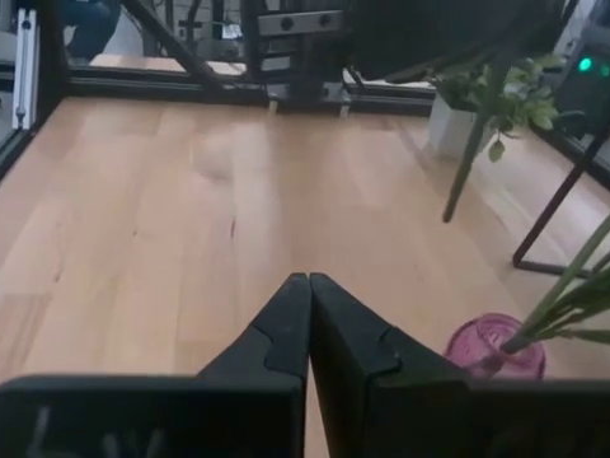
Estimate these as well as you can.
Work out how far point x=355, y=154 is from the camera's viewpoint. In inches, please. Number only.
21
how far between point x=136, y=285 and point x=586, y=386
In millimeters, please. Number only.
317
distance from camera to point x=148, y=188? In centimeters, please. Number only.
41
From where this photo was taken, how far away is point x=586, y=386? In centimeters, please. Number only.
4
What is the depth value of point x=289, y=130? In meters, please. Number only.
0.56
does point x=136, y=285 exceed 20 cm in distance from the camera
Yes.
